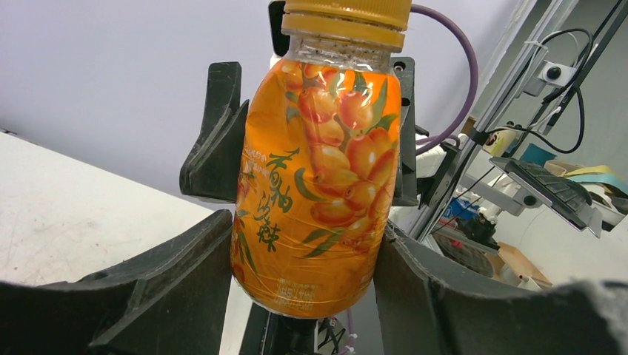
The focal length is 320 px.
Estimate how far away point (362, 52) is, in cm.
9.1
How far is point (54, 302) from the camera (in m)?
0.046
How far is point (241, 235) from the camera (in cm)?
10.8
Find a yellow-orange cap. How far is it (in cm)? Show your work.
Position in the image: (373, 24)
Edges: (282, 25), (406, 25)
Size in the image = 406 − 282 = 124 px
True size ≈ 3.6 cm
Depth = focal length × true size ÷ size in the image = 320 × 3.6 ÷ 124 = 9.3 cm
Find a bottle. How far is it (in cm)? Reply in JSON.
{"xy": [321, 151], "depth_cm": 8.9}
